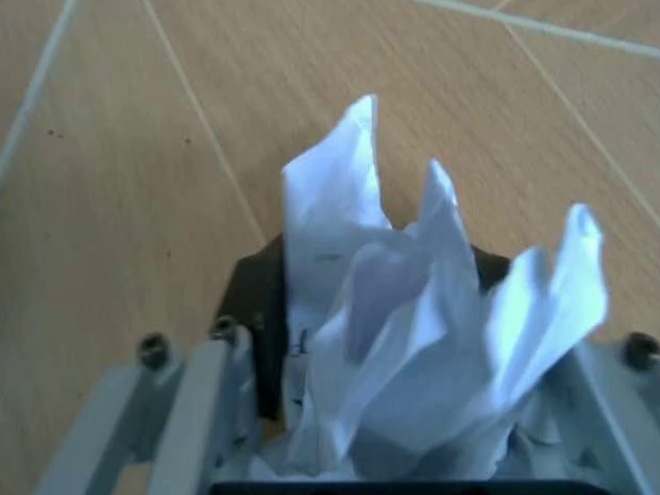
<question>What is the depth value of point column 542, row 86? Answer in m.</question>
<answer>0.217</answer>
<question>Point column 255, row 81 is how far from point column 563, row 17? Answer in m.</question>
<answer>0.206</answer>
<question>Camera-to-point column 563, row 17 range? Answer in m.</question>
<answer>0.230</answer>
<question>How far away does point column 422, row 16 sit from the point where this was shot? Answer in m.</question>
<answer>0.227</answer>
<question>How far does point column 115, row 218 lie from the point of view of this shot? Answer in m.</question>
<answer>0.189</answer>
<question>Along the viewing direction, how far away is point column 450, row 133? Answer in m.</question>
<answer>0.207</answer>
<question>how far point column 222, row 244 from point column 115, row 218
Answer in m.</question>
<answer>0.061</answer>
